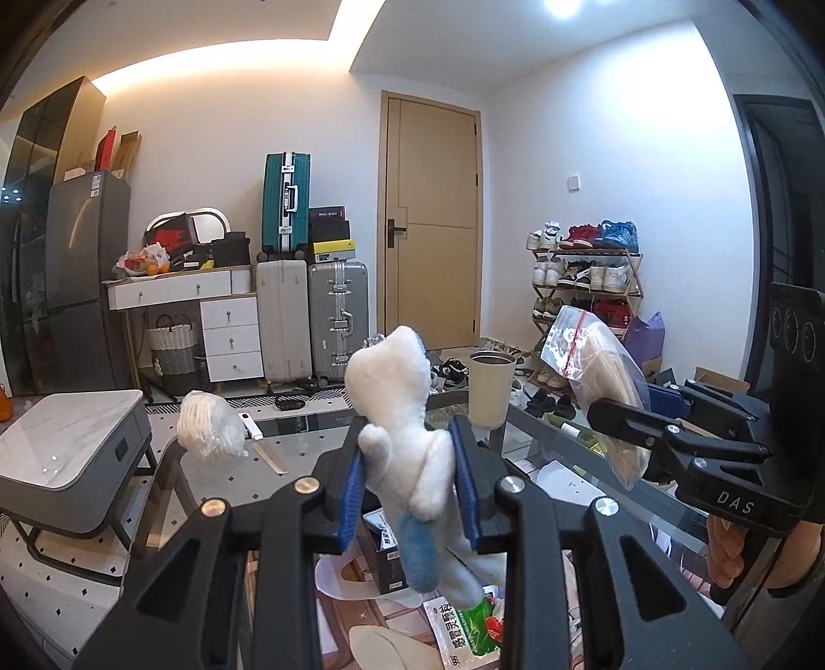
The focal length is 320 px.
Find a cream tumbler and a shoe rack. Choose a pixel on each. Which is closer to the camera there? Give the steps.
Cream tumbler: at (489, 389), depth ≈ 51.2 cm
Shoe rack: at (588, 288), depth ≈ 140.6 cm
Depths: 51.2 < 140.6
Answer: cream tumbler
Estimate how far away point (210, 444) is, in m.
0.37
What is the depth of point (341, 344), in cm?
178.9
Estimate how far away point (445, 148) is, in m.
2.22
